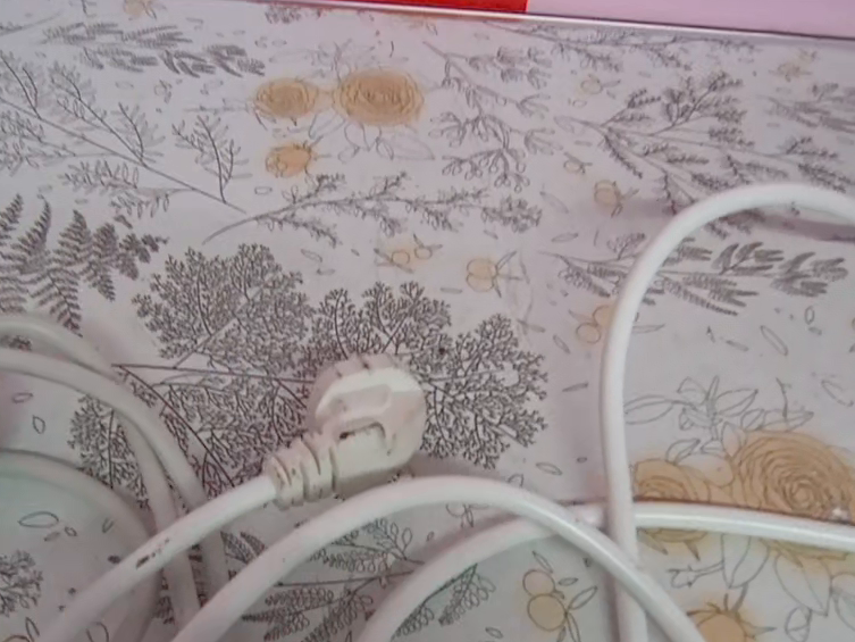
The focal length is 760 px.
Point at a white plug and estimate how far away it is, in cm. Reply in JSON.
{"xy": [359, 445], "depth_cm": 19.6}
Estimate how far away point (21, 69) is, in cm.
34.5
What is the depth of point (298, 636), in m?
0.199
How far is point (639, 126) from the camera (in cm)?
31.6
